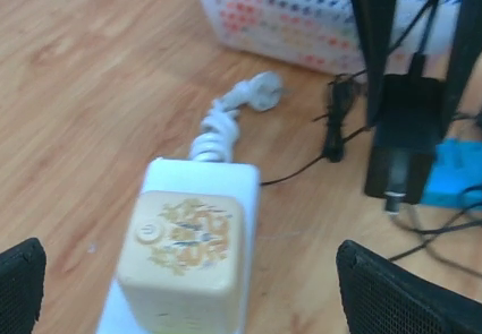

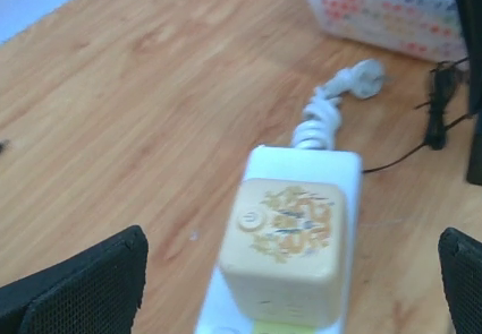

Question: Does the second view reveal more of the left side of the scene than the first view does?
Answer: yes

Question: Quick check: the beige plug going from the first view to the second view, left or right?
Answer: right

